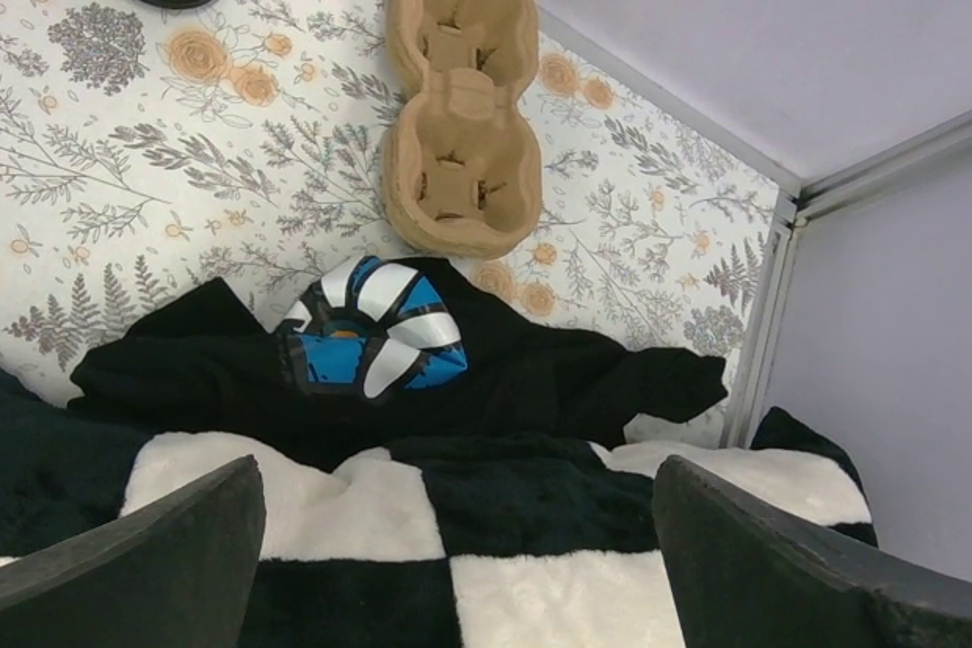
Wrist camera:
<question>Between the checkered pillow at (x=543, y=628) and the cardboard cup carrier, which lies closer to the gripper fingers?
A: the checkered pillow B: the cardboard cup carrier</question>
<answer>A</answer>
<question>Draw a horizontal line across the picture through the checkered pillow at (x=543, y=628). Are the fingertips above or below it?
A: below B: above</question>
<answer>B</answer>
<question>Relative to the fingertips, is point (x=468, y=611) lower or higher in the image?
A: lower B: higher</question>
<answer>A</answer>
